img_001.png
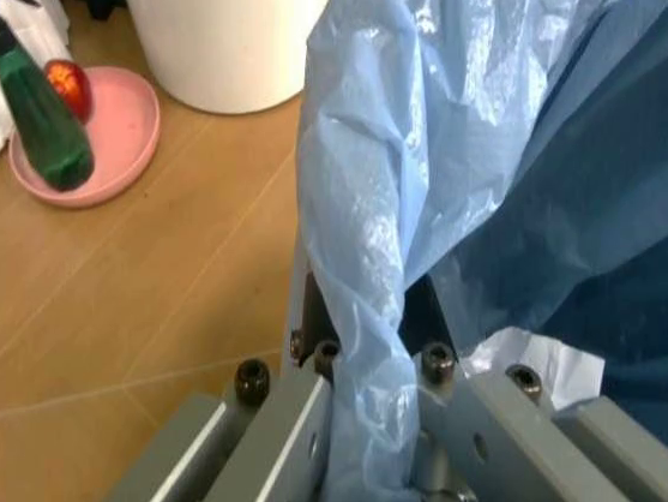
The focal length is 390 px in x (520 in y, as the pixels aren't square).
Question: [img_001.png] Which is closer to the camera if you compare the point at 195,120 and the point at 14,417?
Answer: the point at 14,417

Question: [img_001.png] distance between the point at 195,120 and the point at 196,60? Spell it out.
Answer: eight centimetres

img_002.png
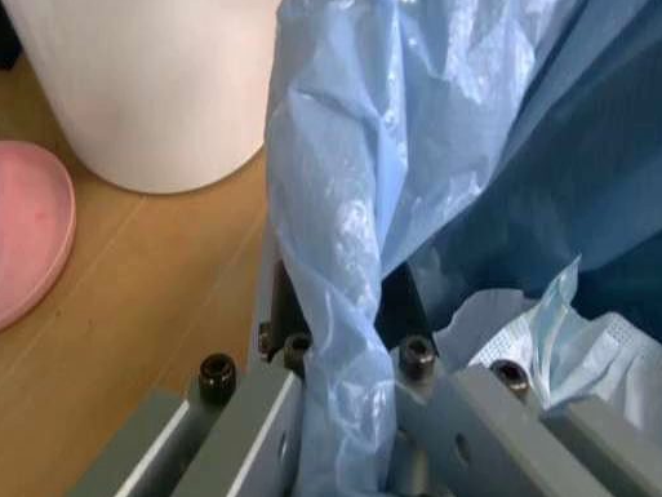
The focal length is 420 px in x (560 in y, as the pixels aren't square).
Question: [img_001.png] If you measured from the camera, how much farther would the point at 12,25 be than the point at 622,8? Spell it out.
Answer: thirty-seven centimetres

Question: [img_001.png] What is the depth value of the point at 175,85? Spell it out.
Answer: sixty-four centimetres

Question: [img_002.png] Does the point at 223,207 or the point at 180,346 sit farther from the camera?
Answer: the point at 223,207

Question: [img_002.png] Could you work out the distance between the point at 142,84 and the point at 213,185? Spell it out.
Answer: sixteen centimetres

